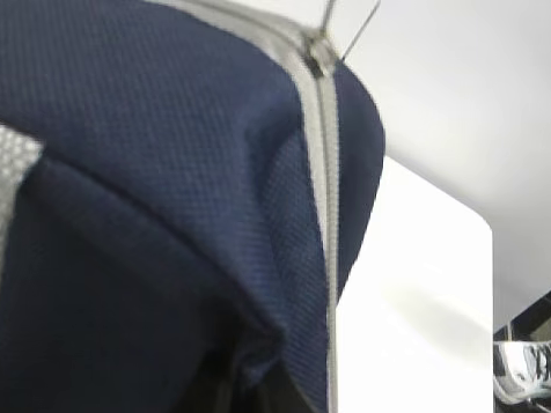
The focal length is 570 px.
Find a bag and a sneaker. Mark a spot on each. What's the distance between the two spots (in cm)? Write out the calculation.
Bag: at (136, 220), depth ≈ 9.7 cm
Sneaker: at (531, 369), depth ≈ 98.2 cm
Offset in the image plane ≈ 56.3 cm
Depth offset = 98.2 - 9.7 = 88.5 cm
Distance = √(offset in the image plane² + depth offset²) = √(56.3² + 88.5²) = 104.9 cm
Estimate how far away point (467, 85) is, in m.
0.652
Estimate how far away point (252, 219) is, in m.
0.101
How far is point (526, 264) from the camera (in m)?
0.754
